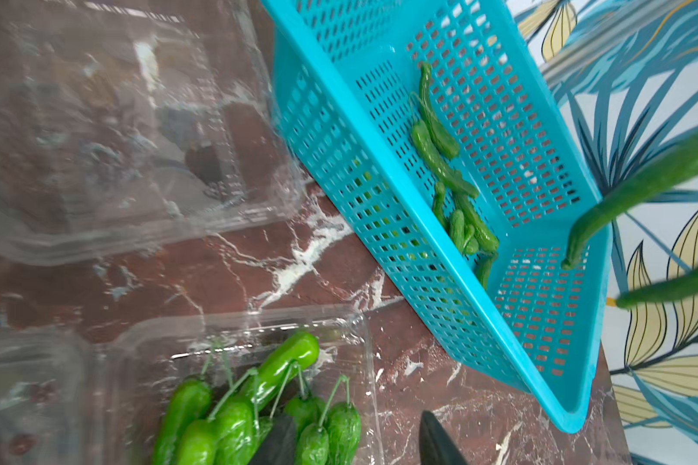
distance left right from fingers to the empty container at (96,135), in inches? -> 6.1 inches to the left
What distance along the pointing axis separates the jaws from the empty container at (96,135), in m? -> 0.125 meters
